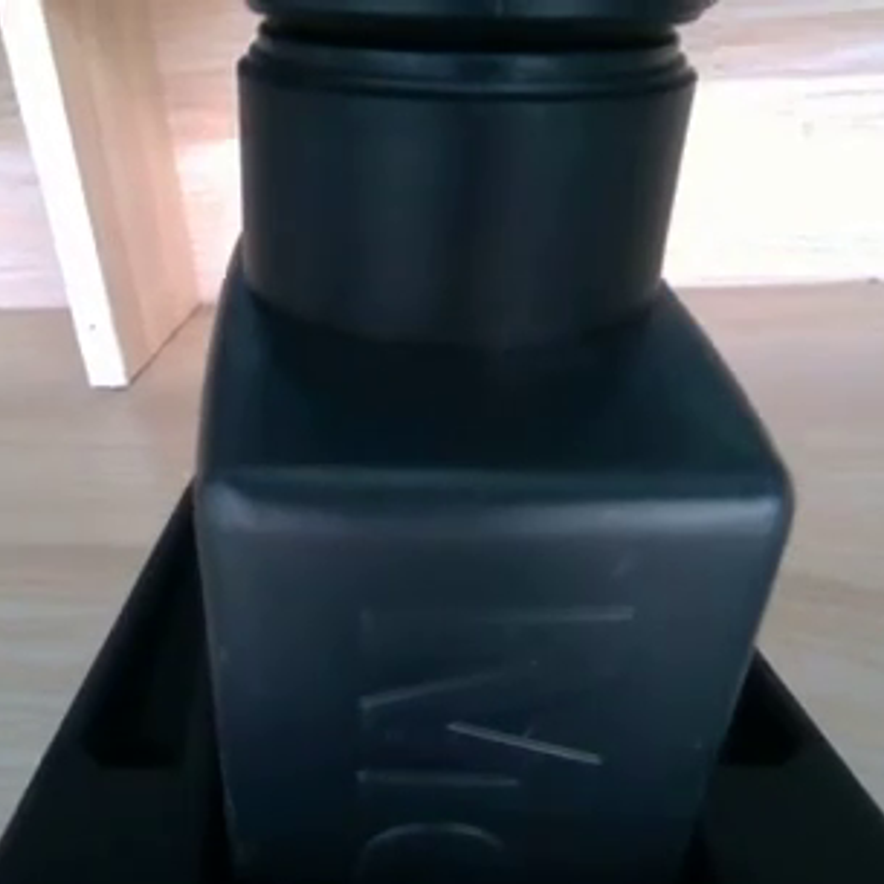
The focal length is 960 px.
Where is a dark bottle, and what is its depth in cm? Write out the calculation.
Position in the image: (494, 502)
Edge pixels: (201, 460), (778, 460)
Size in the image = 778 - 201 = 577 px
Real size ~ 3.6 cm
Depth = focal length * real size / size in the image = 960 * 3.6 / 577 = 6.0 cm
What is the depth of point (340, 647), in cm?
6.1
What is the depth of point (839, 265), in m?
0.41
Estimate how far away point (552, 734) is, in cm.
6.5
